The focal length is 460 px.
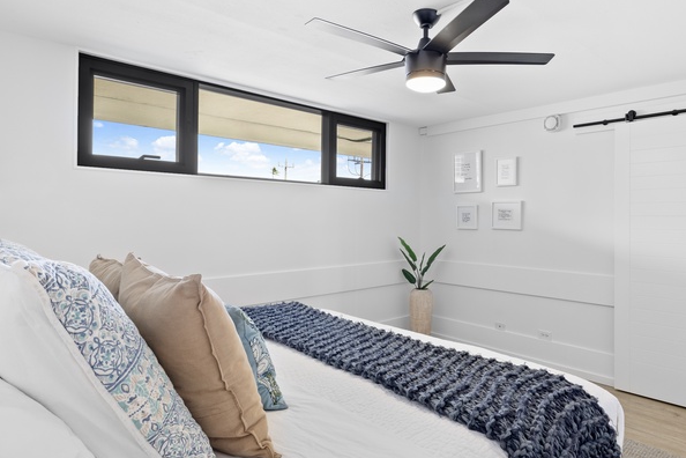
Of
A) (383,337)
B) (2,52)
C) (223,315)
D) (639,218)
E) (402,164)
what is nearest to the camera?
(223,315)

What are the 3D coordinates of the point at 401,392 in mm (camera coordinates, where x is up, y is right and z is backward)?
(-565, 209, -1591)

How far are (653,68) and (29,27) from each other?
3.78 metres

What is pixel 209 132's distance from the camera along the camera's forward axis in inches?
143

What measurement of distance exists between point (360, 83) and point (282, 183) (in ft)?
3.49

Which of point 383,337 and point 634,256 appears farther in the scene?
point 634,256

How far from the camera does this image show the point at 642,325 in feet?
10.8

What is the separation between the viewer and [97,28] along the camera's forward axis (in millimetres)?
2653

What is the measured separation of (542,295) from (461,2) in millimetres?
2795

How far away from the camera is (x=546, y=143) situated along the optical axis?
3.92 m

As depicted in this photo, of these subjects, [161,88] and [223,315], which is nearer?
[223,315]

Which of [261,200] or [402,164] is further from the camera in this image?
[402,164]

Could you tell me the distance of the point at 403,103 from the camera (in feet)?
13.1

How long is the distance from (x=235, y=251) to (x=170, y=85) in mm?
1275

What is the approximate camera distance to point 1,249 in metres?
1.49

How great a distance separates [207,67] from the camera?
3224 millimetres

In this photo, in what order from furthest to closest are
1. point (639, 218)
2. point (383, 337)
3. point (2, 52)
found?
1. point (639, 218)
2. point (2, 52)
3. point (383, 337)

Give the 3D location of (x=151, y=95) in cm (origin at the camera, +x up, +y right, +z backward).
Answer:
(94, -132, -338)

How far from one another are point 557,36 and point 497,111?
5.81ft

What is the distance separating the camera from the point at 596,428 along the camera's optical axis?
1.48 metres

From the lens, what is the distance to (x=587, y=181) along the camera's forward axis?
12.0ft

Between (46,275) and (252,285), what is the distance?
2786 mm

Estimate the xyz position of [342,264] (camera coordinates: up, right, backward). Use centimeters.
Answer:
(-33, 1, -436)
